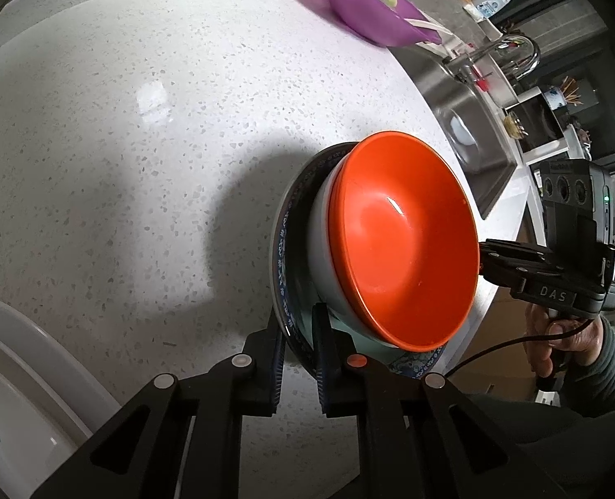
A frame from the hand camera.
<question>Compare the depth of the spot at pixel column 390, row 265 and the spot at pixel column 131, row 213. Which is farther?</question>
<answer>spot at pixel column 390, row 265</answer>
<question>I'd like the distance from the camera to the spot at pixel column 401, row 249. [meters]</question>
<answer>0.159</answer>
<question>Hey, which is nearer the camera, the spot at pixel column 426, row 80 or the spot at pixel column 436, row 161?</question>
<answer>spot at pixel column 436, row 161</answer>
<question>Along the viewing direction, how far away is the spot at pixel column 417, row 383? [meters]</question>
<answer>0.068</answer>
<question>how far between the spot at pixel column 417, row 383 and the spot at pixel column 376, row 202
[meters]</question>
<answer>0.111</answer>
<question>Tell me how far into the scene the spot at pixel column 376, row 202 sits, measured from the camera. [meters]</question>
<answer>0.152</answer>
